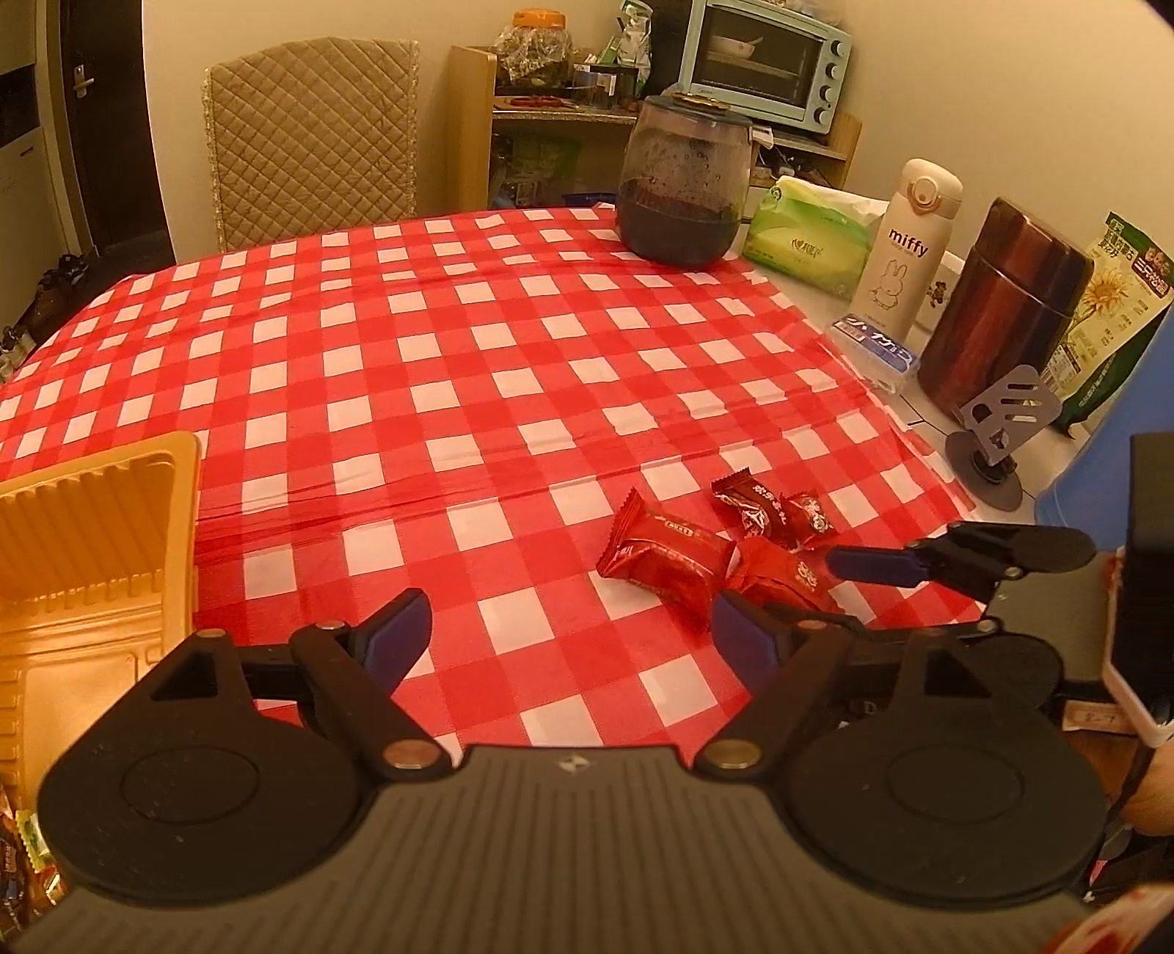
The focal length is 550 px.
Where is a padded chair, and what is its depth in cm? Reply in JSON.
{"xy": [308, 139], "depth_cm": 83.8}
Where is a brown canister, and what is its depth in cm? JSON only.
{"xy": [1001, 301], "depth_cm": 33.1}
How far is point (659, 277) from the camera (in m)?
0.49
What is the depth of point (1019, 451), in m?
0.39
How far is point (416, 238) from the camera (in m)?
0.50
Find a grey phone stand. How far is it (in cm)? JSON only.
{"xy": [998, 434], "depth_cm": 31.8}
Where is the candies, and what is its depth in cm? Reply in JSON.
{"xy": [664, 561], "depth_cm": 24.3}
